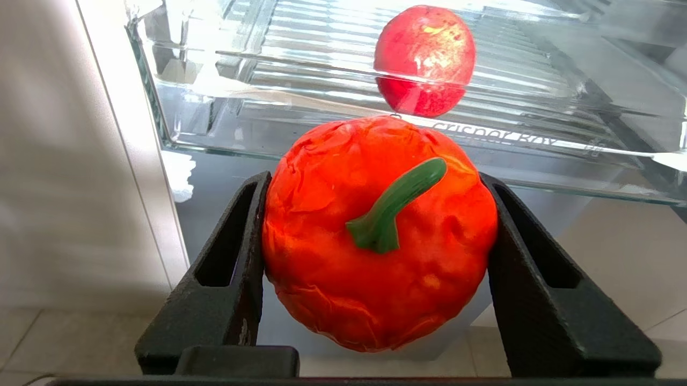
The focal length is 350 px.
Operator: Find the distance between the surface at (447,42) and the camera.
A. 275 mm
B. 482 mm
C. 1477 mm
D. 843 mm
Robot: A
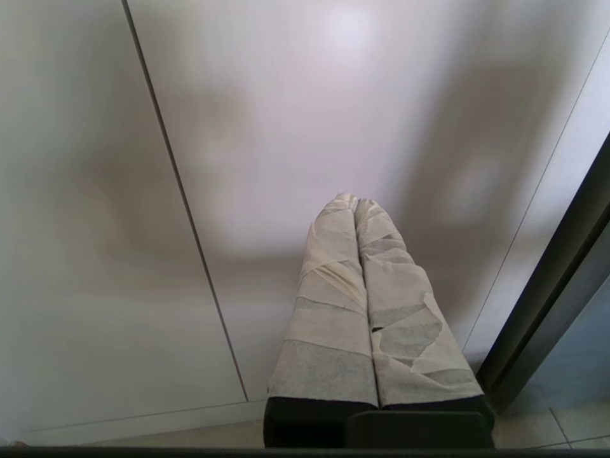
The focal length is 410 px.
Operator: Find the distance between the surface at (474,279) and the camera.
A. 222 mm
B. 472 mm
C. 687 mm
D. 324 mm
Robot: C
